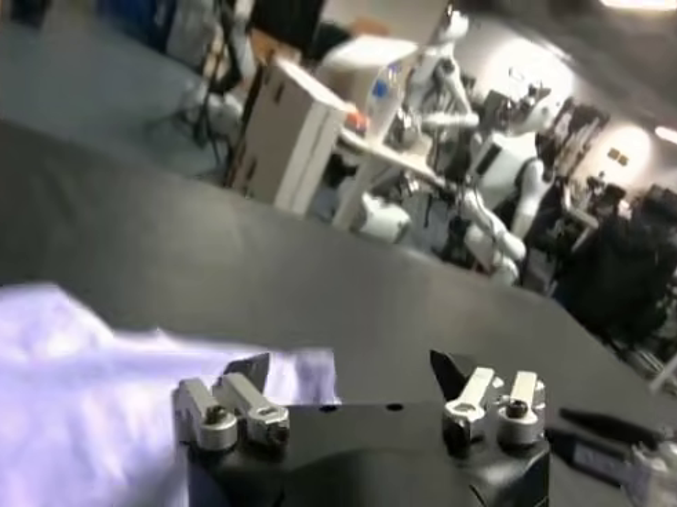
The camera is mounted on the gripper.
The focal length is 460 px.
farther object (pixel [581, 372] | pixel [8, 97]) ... Pixel [8, 97]
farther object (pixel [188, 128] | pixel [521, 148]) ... Pixel [188, 128]
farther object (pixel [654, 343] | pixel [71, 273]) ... Pixel [654, 343]
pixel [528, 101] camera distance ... 6.3 ft
